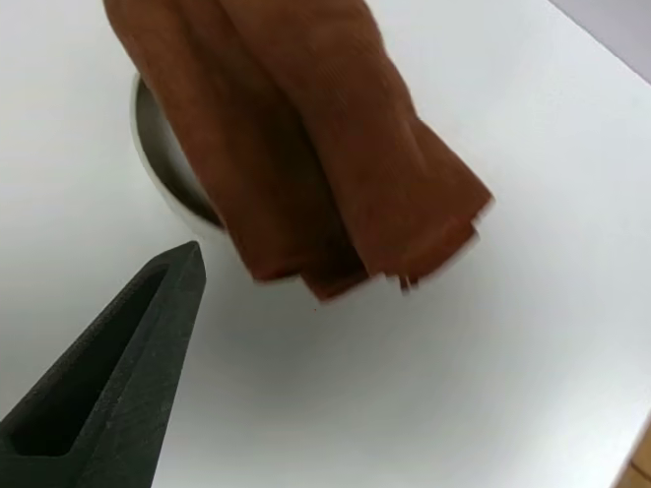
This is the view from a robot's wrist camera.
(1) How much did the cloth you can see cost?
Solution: I can't tell from the photo.
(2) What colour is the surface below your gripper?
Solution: The surface is white.
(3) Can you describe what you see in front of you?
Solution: A reddish-brown cloth hangs over a plain white surface, partly covering a round, pale-rimmed container that looks like a bowl. A dark, pointed gripper finger reaches in from the lower left. A bit of something tan shows at the lower right corner.
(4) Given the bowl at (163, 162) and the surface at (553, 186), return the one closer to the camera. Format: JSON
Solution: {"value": "bowl at (163, 162)"}
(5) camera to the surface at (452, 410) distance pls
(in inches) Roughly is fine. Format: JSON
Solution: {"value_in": 13}
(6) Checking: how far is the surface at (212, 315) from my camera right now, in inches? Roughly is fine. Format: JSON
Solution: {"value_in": 12}
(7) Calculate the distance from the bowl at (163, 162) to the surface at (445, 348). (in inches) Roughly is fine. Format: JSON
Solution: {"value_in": 7}
